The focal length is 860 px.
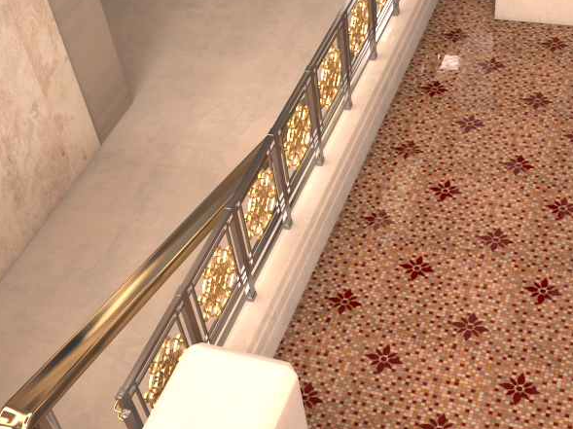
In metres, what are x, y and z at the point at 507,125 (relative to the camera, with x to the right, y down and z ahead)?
(1.17, -0.46, 4.60)

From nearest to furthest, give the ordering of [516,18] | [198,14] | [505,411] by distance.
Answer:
[505,411], [516,18], [198,14]

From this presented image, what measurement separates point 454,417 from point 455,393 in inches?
4.6

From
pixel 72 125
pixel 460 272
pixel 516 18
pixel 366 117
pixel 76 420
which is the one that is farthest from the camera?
pixel 72 125

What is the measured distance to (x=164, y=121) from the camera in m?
10.1

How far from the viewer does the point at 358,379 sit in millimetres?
3532

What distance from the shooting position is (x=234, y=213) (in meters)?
3.26

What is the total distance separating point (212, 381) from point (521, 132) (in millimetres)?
2591

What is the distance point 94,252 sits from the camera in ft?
28.4

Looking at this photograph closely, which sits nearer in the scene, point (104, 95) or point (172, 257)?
point (172, 257)

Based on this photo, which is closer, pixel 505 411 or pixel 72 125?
pixel 505 411

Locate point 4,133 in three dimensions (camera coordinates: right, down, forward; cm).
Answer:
(-269, -76, 829)

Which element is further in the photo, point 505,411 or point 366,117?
point 366,117

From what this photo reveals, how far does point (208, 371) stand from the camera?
8.70ft

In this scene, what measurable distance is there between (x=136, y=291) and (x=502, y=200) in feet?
6.29

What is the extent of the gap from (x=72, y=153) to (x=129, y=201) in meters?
0.87

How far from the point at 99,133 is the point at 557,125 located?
20.9ft

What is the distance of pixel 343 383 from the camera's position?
3527mm

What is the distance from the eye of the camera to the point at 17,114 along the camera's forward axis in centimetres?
843

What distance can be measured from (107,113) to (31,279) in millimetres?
2362

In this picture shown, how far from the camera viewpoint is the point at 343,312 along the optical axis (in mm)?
3806

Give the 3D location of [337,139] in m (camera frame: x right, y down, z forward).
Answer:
(0.25, -0.36, 4.29)

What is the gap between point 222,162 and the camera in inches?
371
